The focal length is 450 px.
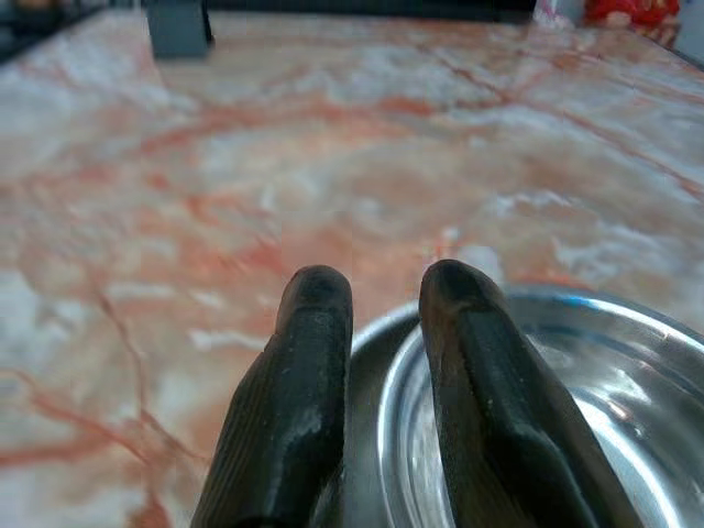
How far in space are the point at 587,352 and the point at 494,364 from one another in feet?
0.511

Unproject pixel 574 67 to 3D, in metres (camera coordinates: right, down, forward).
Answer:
(0.287, -0.258, 0.581)

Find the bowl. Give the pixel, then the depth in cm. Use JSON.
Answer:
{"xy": [618, 380], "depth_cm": 19.1}

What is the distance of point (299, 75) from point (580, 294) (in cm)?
43.4

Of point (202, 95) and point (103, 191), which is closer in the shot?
point (103, 191)

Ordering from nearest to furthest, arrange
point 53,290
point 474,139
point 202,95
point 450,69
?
point 53,290
point 474,139
point 202,95
point 450,69

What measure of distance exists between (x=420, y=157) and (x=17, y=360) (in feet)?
0.995

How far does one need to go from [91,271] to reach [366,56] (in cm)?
45.3

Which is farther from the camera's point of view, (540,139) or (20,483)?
(540,139)

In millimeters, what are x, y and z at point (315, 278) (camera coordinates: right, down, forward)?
(-9, 3, 97)

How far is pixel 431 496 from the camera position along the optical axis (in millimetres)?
158

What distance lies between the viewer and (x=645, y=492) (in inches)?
6.74

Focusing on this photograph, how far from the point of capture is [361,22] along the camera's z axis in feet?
2.360

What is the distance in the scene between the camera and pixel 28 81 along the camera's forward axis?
0.483 m

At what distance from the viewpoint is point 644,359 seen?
0.620ft

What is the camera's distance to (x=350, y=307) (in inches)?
3.52

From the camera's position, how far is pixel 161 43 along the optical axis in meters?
0.532

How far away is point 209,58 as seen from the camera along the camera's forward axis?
55.3cm
